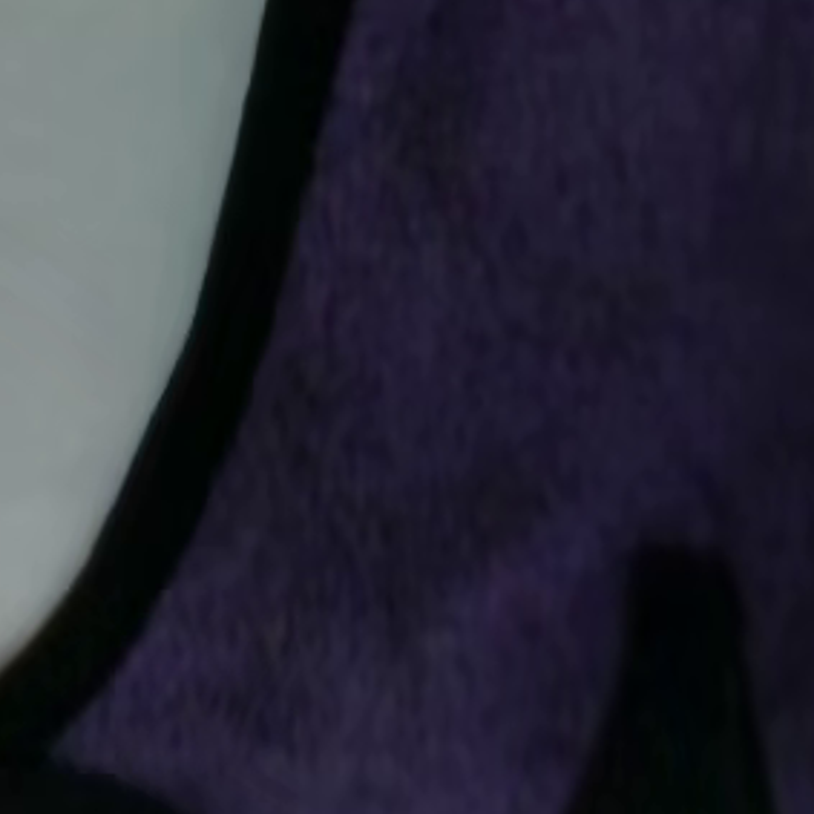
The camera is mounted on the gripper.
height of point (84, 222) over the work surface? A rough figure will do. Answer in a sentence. Its height is 0 centimetres.
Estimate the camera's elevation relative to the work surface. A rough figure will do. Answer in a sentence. It's 17 centimetres up.
